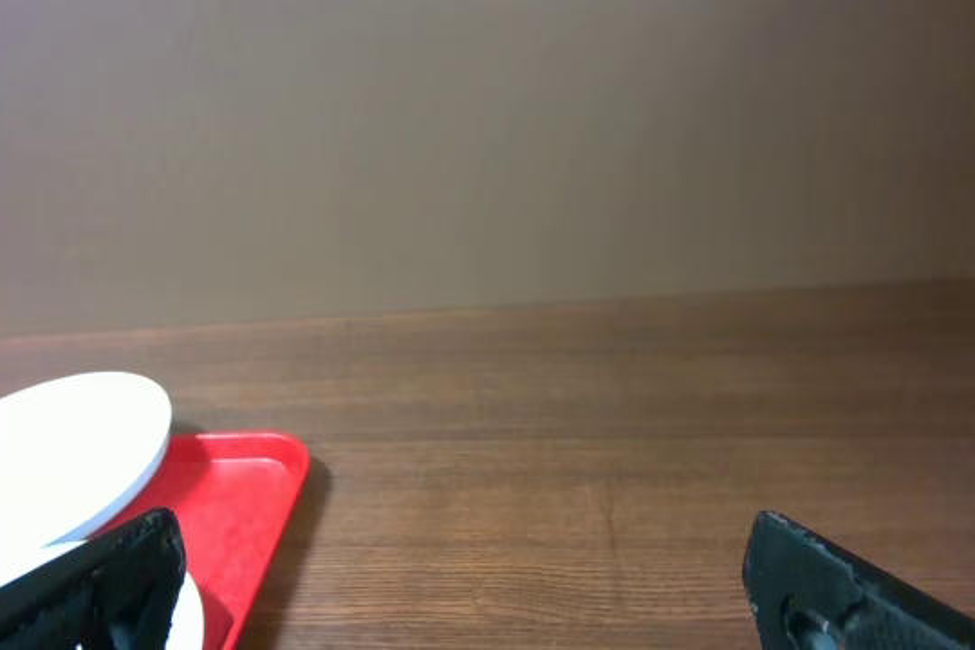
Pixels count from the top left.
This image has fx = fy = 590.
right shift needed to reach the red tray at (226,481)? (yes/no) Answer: No.
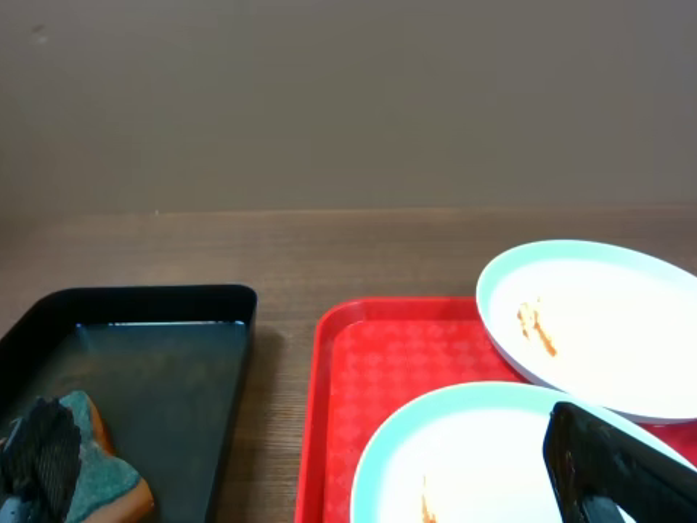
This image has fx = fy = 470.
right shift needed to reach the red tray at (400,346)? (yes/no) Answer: Yes.
